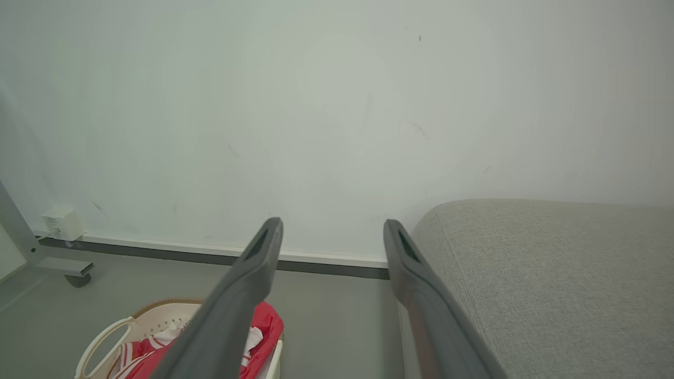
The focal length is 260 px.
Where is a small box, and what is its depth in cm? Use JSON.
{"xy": [61, 220], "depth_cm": 74.1}
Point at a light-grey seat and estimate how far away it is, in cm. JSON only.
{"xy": [553, 269], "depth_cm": 27.5}
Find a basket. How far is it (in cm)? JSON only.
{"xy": [169, 311], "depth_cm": 50.1}
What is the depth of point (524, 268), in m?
0.29
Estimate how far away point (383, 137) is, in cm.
55.3
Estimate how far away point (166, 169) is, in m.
0.66
